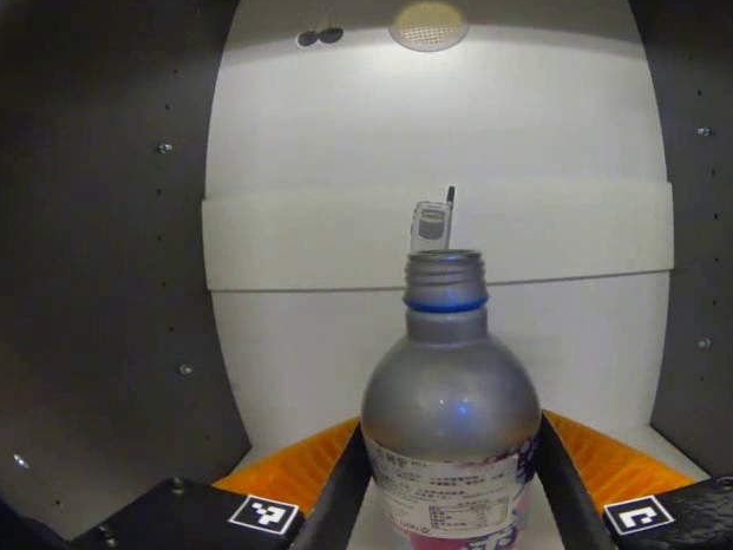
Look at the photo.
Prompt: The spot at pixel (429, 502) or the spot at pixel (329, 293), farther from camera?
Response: spot at pixel (329, 293)

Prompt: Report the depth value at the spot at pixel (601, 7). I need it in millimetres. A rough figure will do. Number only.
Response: 185

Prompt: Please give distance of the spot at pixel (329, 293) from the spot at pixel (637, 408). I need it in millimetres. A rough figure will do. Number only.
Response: 251

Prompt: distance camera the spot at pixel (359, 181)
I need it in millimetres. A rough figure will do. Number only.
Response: 235

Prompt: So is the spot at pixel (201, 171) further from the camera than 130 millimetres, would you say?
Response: yes

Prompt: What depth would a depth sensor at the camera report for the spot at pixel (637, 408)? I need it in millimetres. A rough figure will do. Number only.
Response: 218

